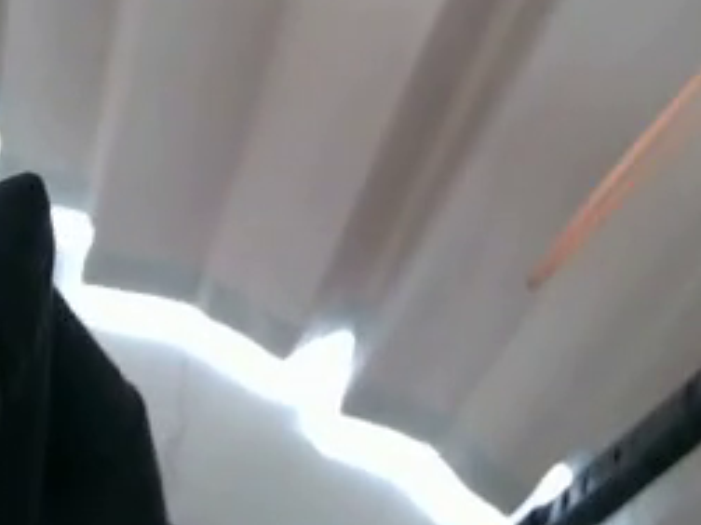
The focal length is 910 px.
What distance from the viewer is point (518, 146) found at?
918mm

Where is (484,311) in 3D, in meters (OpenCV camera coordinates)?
(0.157, 0.057, 1.073)

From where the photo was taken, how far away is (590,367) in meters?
1.059

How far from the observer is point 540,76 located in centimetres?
86.1

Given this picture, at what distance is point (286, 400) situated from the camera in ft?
4.134

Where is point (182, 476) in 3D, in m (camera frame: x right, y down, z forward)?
(-0.219, 0.278, 1.178)

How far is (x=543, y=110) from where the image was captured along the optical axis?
34.74 inches

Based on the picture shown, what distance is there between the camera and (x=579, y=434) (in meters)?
1.129

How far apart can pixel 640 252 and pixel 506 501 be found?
1.513 ft

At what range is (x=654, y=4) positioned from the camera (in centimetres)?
78.0

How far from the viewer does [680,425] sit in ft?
1.782

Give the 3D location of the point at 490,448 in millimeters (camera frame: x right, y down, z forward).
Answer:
(184, 245, 1213)

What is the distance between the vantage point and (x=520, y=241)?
38.96 inches

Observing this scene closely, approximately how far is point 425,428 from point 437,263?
301 millimetres
